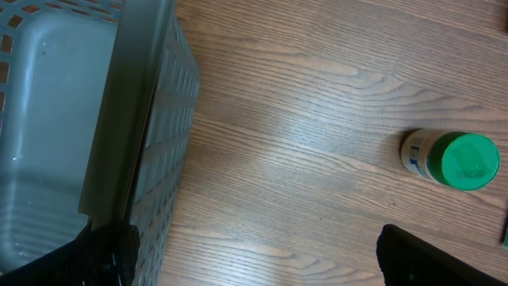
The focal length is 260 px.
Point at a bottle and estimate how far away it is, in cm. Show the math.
Position in the image: (454, 157)
Opposite edges: (446, 185), (454, 131)
Apparent span = √((454 - 446)² + (185 - 131)²) = 55 px
Physical span ≈ 6.3 cm
Depth = focal length × physical span / apparent span = 260 × 6.3 / 55 = 29.8 cm
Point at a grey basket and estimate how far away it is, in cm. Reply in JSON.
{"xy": [80, 131], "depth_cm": 36.4}
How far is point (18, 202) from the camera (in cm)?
37.3
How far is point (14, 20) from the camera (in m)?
0.329
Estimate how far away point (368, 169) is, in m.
0.376
